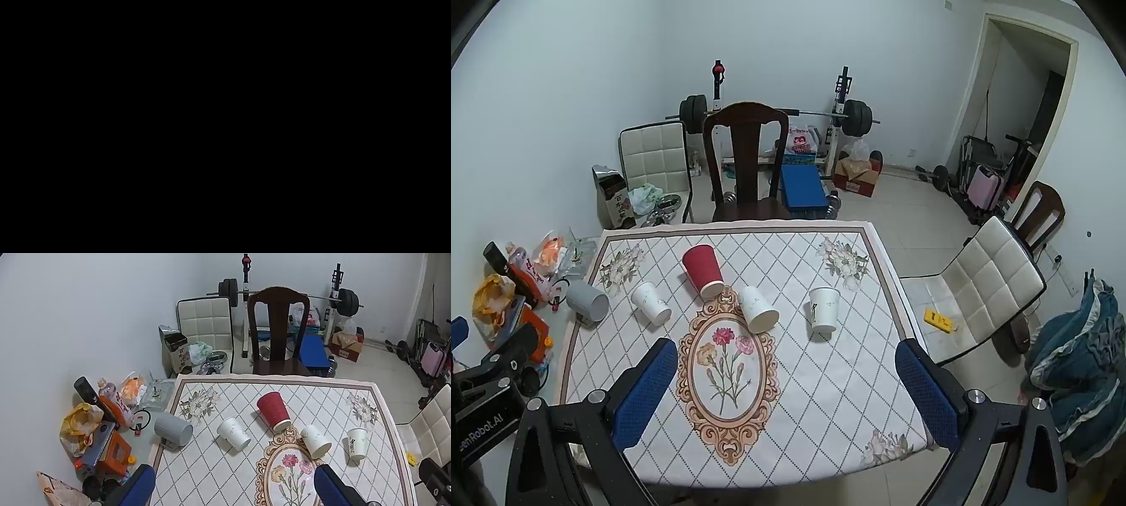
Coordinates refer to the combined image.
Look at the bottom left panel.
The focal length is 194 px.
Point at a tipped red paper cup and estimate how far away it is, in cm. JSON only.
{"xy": [273, 410], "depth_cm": 59.3}
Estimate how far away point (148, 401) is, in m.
0.728
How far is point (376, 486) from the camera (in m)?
0.451
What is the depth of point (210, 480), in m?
0.526
